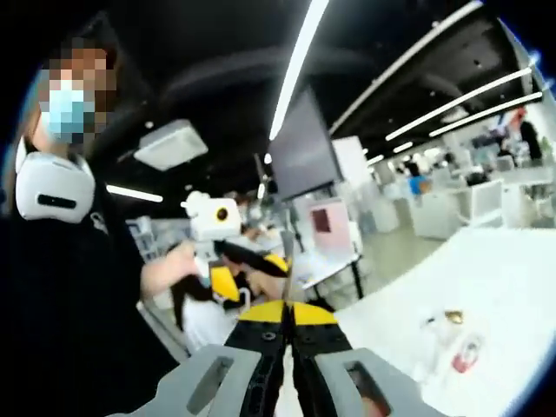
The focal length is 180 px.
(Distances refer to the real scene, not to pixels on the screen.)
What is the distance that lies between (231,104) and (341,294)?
9.478 ft

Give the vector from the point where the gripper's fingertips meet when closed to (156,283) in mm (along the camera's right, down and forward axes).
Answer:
(-313, 95, 192)

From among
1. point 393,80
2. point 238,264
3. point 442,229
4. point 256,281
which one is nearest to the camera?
point 238,264

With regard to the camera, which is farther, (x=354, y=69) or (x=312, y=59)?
(x=354, y=69)

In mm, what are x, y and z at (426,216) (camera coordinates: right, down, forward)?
(2058, -12, 2230)

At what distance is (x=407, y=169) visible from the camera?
3.998m

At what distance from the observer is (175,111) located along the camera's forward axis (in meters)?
1.814

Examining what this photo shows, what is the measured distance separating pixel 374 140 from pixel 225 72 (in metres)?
4.620

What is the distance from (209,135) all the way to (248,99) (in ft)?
3.246

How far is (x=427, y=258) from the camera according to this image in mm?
652

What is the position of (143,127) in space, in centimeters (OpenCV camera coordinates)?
(-201.6, -125.0, 171.4)

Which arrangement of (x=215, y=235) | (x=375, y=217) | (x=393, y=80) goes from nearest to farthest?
(x=215, y=235)
(x=393, y=80)
(x=375, y=217)

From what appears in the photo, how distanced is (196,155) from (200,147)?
0.788 ft

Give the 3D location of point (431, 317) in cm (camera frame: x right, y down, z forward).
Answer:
(39.0, 27.6, 33.8)

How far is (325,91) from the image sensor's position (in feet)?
8.342

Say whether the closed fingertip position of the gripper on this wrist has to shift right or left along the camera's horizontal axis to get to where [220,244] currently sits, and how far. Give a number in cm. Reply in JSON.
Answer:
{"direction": "left", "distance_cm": 12.1}

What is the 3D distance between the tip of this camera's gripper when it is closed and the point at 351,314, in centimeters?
52.9

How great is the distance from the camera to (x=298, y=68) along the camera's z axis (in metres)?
1.496

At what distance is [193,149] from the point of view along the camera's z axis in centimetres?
251.8

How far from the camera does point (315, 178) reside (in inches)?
25.81

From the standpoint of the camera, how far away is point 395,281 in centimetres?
61.8

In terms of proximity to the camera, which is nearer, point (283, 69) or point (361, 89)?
point (283, 69)

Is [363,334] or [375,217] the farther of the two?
[375,217]

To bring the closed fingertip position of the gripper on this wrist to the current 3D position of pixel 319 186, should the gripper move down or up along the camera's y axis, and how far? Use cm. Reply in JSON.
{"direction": "up", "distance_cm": 16.8}

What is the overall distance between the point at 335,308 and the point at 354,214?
284.0cm

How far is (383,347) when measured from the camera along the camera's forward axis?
331 mm

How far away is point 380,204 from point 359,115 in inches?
81.61
